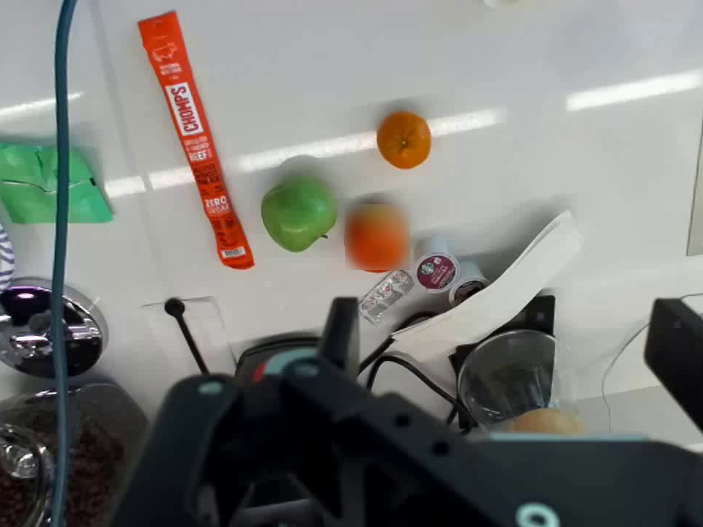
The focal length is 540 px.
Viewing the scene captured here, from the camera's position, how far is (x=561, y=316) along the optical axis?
25.38 inches

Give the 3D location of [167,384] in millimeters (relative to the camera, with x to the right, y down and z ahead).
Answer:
(-228, 152, 696)

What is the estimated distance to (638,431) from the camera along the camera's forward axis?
690 millimetres

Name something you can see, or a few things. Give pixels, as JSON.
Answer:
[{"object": "cable", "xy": [61, 241]}]

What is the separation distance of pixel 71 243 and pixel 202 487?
0.582m

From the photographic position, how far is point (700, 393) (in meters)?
0.124

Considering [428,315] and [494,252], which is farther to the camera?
[428,315]

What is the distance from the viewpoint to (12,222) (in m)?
0.585

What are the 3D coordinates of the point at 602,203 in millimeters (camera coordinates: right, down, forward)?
(274, -66, 566)

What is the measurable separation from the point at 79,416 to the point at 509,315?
1.607 ft

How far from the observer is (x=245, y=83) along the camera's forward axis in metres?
0.511

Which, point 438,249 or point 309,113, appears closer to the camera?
point 309,113

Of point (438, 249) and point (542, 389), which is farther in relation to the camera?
point (542, 389)

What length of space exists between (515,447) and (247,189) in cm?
50.3

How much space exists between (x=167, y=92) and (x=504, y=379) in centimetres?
49.3

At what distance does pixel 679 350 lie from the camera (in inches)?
5.27

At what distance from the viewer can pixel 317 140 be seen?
0.537 metres

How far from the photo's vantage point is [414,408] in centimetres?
9.4
